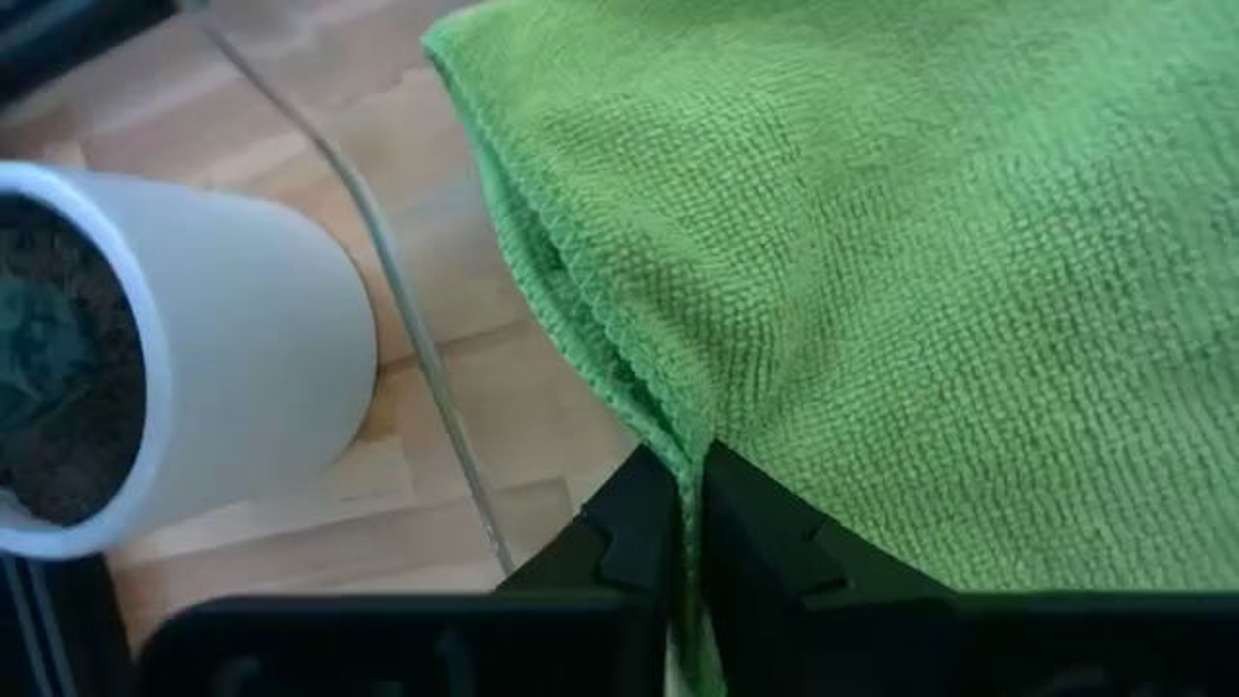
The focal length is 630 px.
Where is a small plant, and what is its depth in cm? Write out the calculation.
Location: (39, 353)
Edge pixels: (46, 283), (46, 415)
Size in the image = 415 - 283 = 132 px
Real size ~ 3.0 cm
Distance = focal length * real size / size in the image = 630 * 3.0 / 132 = 14.3 cm
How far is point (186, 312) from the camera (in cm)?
14.2
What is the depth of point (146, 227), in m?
0.146
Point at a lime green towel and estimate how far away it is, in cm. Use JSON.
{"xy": [910, 252], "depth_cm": 14.3}
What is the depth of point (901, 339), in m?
0.141
